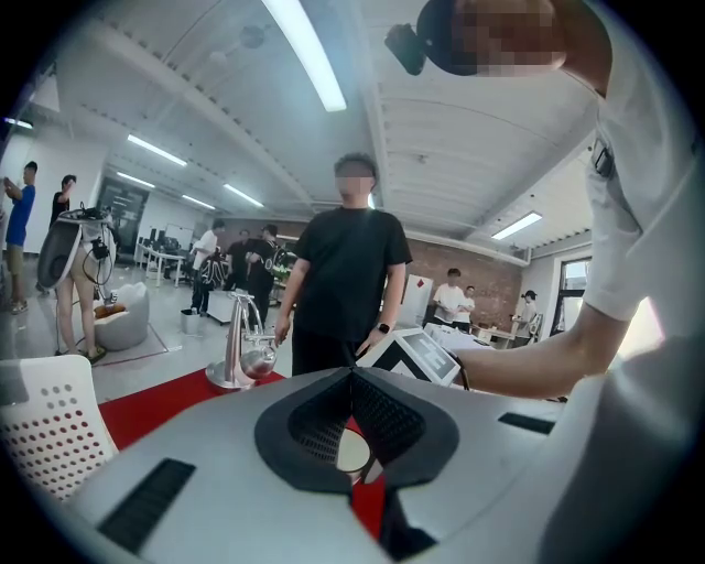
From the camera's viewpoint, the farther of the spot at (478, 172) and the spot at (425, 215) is the spot at (425, 215).
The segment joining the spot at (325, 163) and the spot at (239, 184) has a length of 2.77 m.
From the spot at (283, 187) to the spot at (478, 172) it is 3.96 m.
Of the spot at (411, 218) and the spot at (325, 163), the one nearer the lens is the spot at (325, 163).
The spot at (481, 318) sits 3.59 m from the camera.
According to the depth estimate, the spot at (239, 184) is 3.55 m from the camera.
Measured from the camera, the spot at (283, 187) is 3.56 m away.
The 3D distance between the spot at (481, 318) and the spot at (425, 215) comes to 2.97 m.
